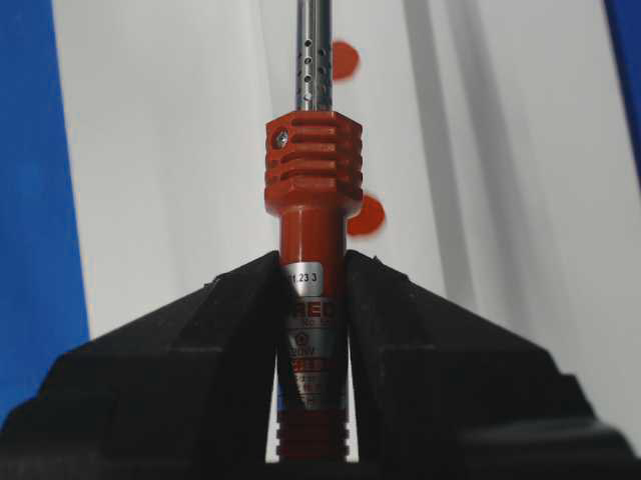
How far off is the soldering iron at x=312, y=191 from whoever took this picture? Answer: approximately 0.15 m
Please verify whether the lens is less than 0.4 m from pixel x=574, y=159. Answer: yes
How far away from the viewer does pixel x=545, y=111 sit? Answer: approximately 0.25 m
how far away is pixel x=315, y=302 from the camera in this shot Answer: approximately 0.15 m
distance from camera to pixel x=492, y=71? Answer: approximately 0.26 m
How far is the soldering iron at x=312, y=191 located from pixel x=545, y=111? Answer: approximately 0.14 m
